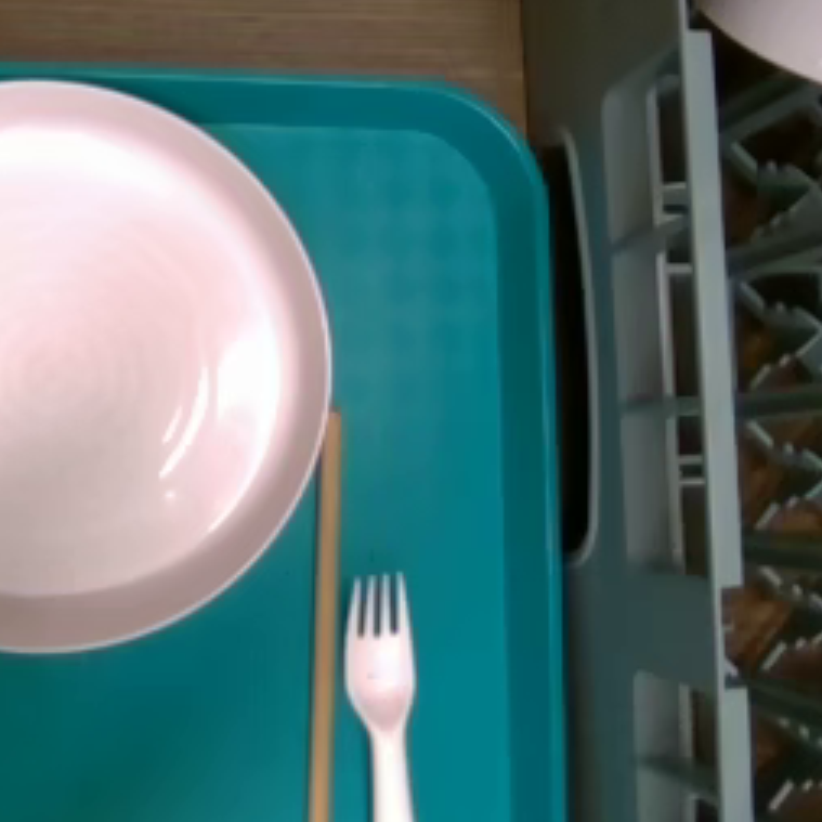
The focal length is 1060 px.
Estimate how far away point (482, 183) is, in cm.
39.2
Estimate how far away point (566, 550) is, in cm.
38.4
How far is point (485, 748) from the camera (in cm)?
39.0
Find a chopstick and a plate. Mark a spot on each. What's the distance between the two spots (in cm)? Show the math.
Chopstick: pixel (329, 446), depth: about 37.6 cm
Plate: pixel (40, 362), depth: about 36.0 cm
Offset in the image plane: about 10.2 cm
Depth offset = 37.6 - 36.0 = 1.6 cm
Distance = sqrt(offset in the image plane^2 + depth offset^2) = sqrt(10.2^2 + 1.6^2) = 10.3 cm
